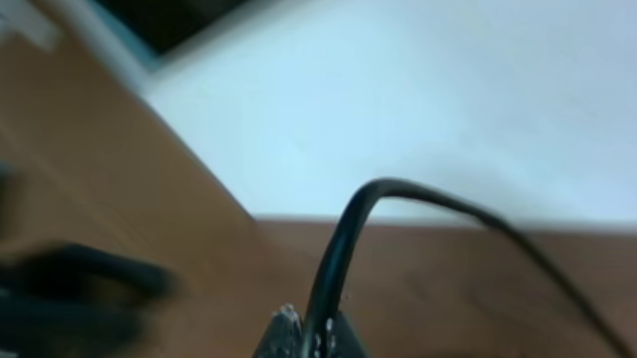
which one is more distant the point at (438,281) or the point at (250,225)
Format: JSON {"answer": "point at (250,225)"}
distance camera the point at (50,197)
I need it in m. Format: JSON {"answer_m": 0.857}
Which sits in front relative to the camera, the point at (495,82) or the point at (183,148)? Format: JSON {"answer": "point at (495,82)"}
